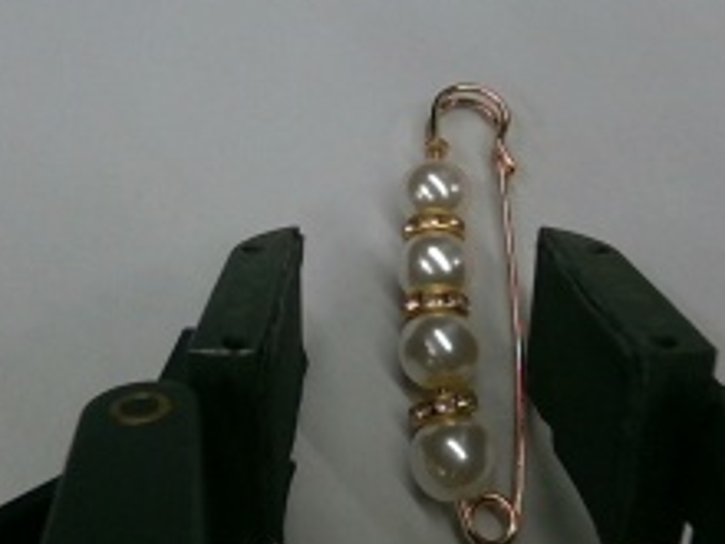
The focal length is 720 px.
- Camera distance of pixel (93, 361)?
1) 11.1 centimeters 2) 21.8 centimeters
- 1)
- what is distance of pixel (212, 374) to the camera
1) 6.9 centimeters 2) 12.4 centimeters 3) 3.8 centimeters 4) 22.4 centimeters
- 1)
- Which of pixel (294, 34) and pixel (565, 318) is at the greater distance from the camera?
1) pixel (294, 34) 2) pixel (565, 318)
- 1)
- What depth does the camera see pixel (331, 473) at?
1) 27.3 centimeters 2) 6.5 centimeters 3) 16.9 centimeters 4) 10.5 centimeters
- 4)
- Tell me how far into the scene pixel (347, 163) sits, measured from the camera.
1) 12.5 centimeters 2) 21.2 centimeters 3) 4.4 centimeters 4) 7.4 centimeters
- 1)
- Pixel (130, 219) is how far from the camera?
1) 6.4 centimeters 2) 3.4 centimeters 3) 12.1 centimeters 4) 22.7 centimeters
- 3)
